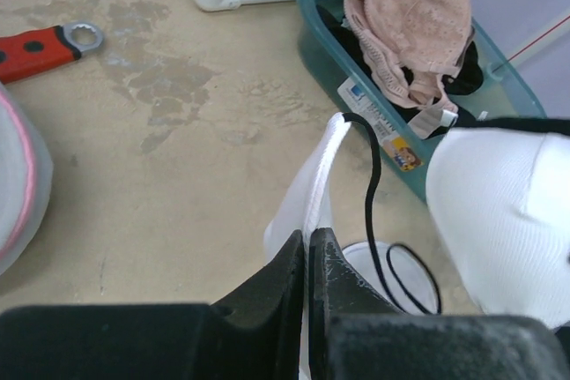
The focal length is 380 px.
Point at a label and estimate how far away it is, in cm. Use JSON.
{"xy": [395, 145], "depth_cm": 42.4}
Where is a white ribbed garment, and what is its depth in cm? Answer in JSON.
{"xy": [532, 192], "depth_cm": 18.9}
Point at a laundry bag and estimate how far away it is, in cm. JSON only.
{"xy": [3, 159], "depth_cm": 22.4}
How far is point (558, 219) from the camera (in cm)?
18.3
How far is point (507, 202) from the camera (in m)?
0.194
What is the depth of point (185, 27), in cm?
40.5
